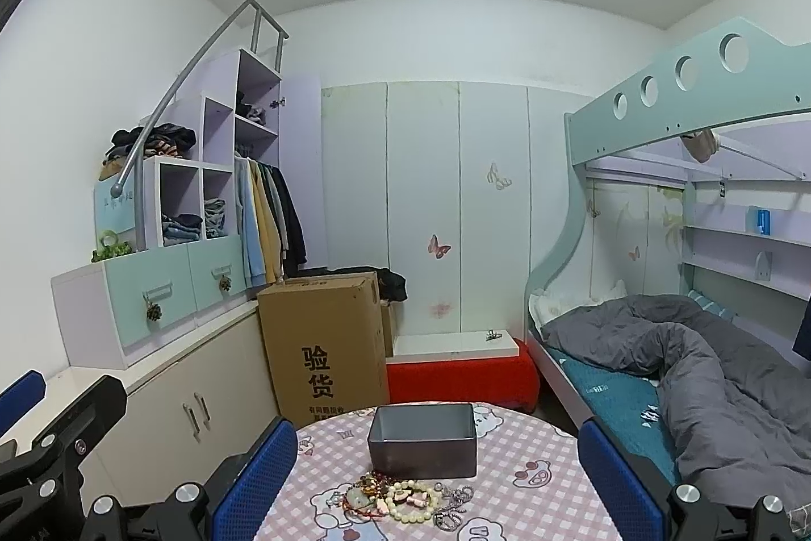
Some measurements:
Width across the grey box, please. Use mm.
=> 140 millimeters
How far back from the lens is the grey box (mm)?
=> 435 millimeters
